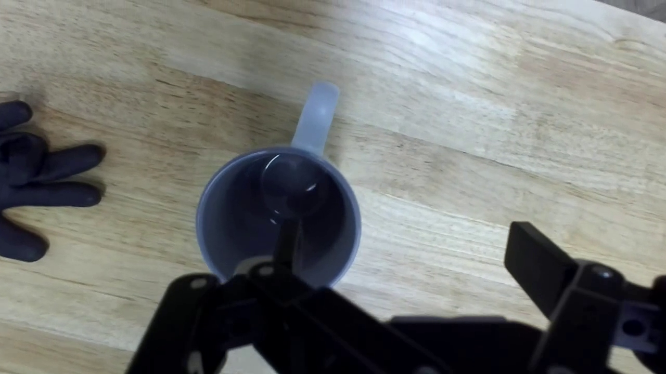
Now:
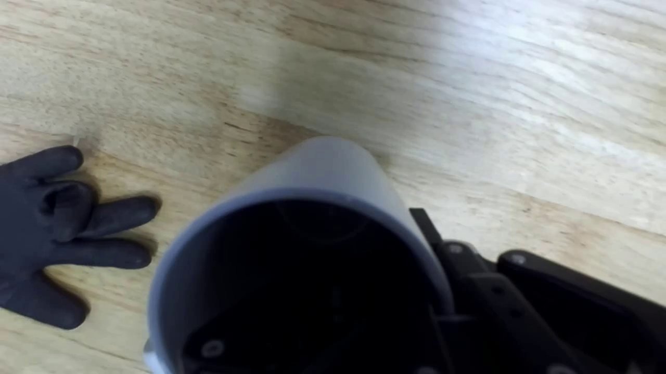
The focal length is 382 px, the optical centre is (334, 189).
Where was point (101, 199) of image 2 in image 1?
[50, 149]
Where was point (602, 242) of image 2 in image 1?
[454, 167]
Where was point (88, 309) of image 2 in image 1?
[47, 245]
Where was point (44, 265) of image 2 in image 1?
[3, 207]
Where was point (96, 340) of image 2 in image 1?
[57, 271]
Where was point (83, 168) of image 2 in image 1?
[32, 121]
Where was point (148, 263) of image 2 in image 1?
[97, 202]
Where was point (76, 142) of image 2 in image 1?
[22, 98]
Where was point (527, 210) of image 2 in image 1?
[400, 145]
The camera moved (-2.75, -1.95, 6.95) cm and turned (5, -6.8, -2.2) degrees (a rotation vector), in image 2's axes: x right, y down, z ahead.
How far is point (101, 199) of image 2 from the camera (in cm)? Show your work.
Match in image 1: (50, 149)
Lens distortion: small
With the camera's turn undone = (50, 149) rotated by (-5, 6.8, 2.2) degrees = (117, 175)
Disparity in y = 175 − 199 = -24 px
Pixels from centre = 175 − 189 = -14 px
Depth = (focal length × move down − pixels from centre × move ahead) / disparity = (382 × (-1.95) − (-14) × 6.95) / (-24) = (-744.9 − (-97.3)) / (-24) = -647.6 / (-24) = 27.0 cm
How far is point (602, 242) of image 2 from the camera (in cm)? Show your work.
Match in image 1: (454, 167)
Lens distortion: small
With the camera's turn undone = (454, 167) rotated by (-5, 6.8, 2.2) degrees = (506, 206)
Disparity in x = 506 − 602 = -96 px
Pixels from centre = 506 − 334 = 172 px
Depth = (focal length × move right − pixels from centre × move ahead) / disparity = (382 × (-2.75) − 172 × 6.95) / (-96) = (-1050.5 − 1195.4) / (-96) = -2245.9 / (-96) = 23.4 cm
